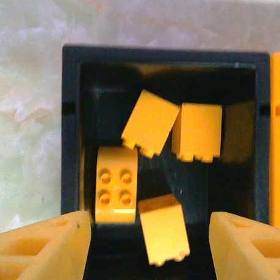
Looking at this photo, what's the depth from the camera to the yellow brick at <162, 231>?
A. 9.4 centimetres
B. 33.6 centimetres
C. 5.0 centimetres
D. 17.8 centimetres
D. 17.8 centimetres
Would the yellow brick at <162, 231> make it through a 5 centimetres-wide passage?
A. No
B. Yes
B. Yes
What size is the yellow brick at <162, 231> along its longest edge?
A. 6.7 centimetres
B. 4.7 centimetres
B. 4.7 centimetres
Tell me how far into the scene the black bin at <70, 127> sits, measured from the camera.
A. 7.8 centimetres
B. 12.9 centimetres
B. 12.9 centimetres
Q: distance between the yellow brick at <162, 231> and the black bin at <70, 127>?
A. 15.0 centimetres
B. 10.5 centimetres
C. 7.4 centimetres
B. 10.5 centimetres
